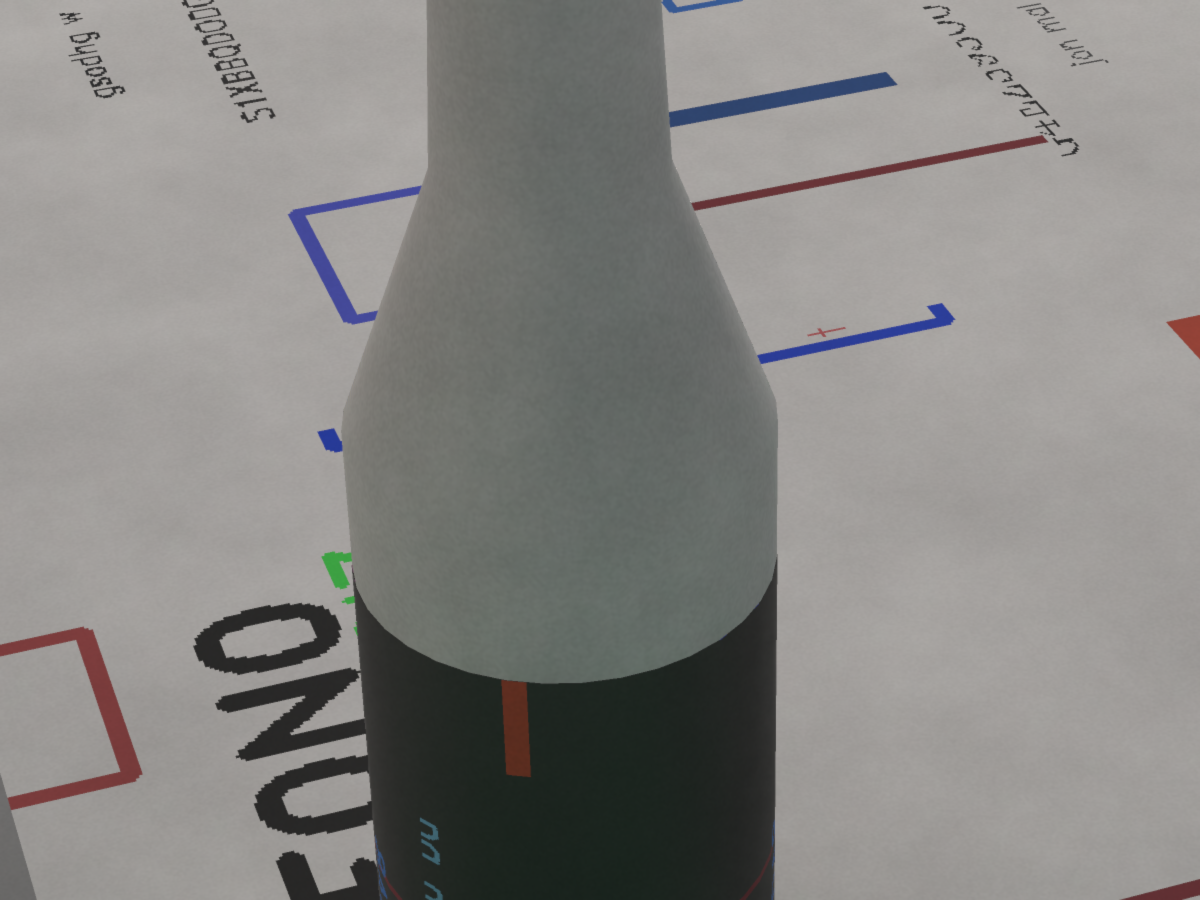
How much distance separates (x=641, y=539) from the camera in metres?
0.425

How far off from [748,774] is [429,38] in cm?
11.9

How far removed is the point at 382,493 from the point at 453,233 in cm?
3.8

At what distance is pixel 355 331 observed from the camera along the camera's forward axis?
72.4 centimetres

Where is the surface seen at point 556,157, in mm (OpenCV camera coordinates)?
(-5, -37, 407)

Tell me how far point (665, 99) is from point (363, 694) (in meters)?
0.105

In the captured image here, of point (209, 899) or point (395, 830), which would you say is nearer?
point (395, 830)

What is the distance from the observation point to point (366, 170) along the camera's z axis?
2.569ft

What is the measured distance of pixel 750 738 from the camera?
1.510 ft

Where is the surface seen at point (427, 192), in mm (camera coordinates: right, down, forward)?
(-22, -33, 423)

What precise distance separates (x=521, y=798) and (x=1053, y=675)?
0.641 feet

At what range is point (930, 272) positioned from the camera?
739 mm

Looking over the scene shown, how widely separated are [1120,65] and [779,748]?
0.281m

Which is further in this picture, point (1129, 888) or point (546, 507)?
point (1129, 888)

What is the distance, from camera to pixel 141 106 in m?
0.812

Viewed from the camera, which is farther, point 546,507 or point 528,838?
point 528,838

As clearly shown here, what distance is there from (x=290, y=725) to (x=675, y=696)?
18.3cm

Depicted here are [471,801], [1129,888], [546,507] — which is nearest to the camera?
[546,507]

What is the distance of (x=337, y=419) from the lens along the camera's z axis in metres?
0.695

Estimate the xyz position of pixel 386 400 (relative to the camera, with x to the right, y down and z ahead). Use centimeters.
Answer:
(-2.8, -0.7, 43.1)

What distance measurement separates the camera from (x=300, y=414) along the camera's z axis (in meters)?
0.697

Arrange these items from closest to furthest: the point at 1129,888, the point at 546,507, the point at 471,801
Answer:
the point at 546,507
the point at 471,801
the point at 1129,888

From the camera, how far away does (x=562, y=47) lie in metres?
0.399
